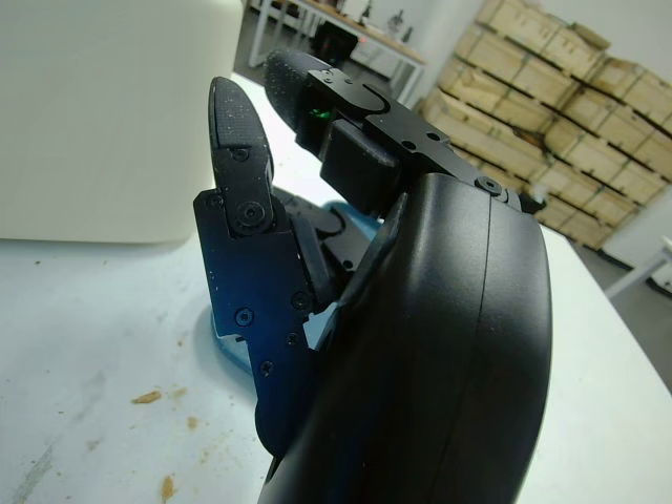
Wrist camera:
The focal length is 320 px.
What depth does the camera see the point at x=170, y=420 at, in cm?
About 15.6 centimetres
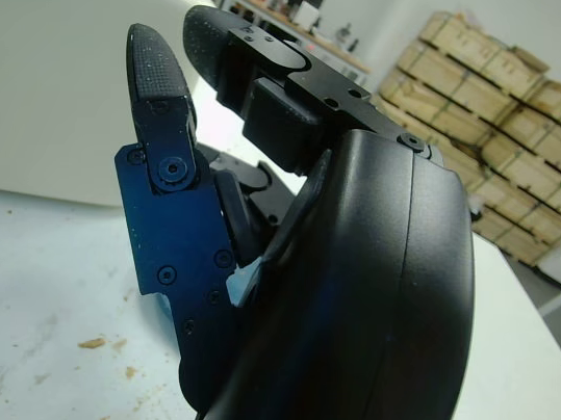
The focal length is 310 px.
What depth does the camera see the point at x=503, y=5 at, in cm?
About 258.1 centimetres
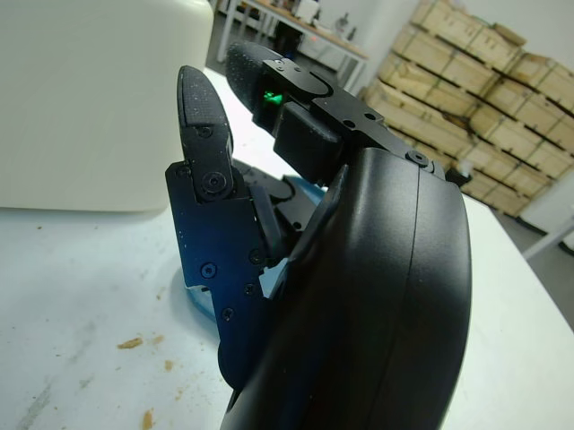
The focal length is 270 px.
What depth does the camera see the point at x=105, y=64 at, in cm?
About 14.2 centimetres
